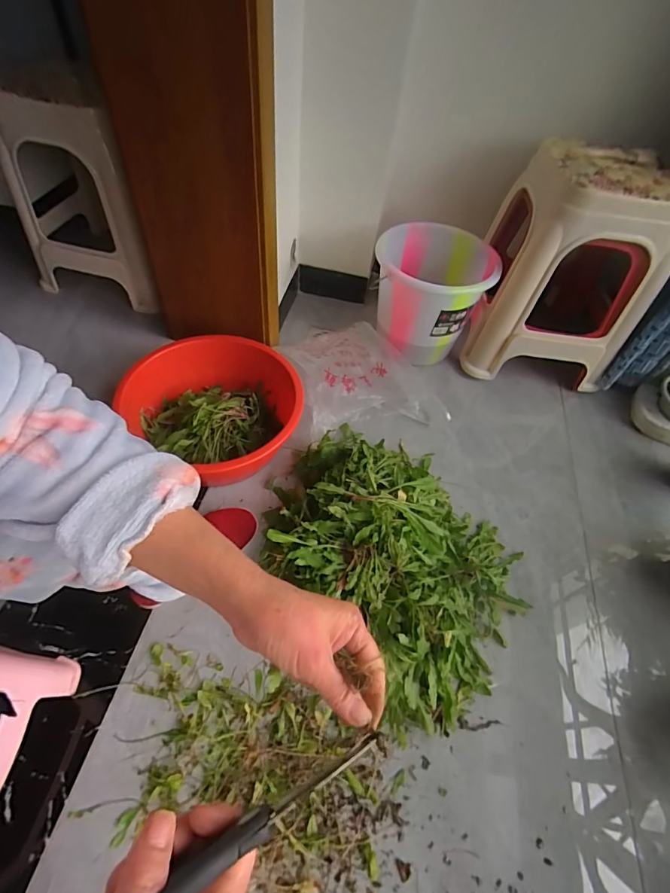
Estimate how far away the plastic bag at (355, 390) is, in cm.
103.3
